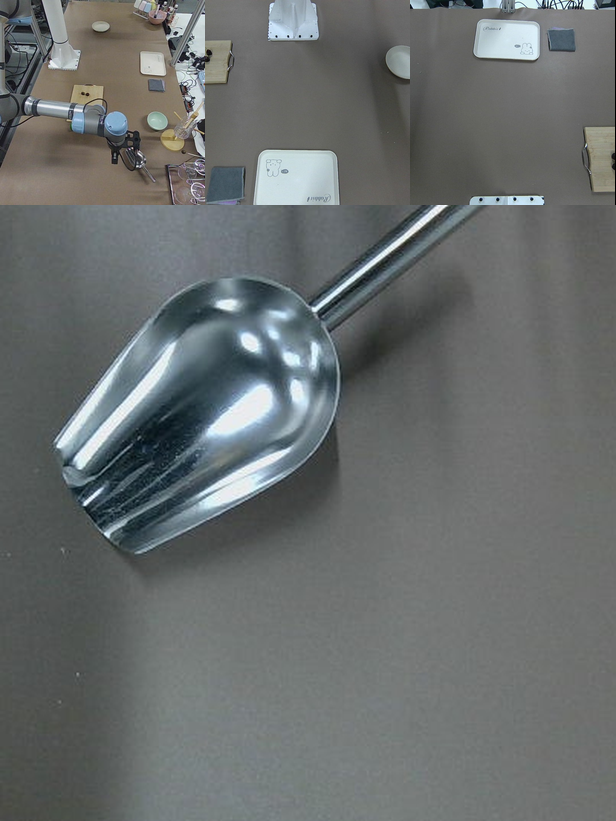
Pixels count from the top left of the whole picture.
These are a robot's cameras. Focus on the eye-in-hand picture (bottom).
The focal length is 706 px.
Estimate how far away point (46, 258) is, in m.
0.362
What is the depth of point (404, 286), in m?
0.357
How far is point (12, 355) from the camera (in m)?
0.359
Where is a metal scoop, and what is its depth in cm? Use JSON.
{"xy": [203, 410], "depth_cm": 33.0}
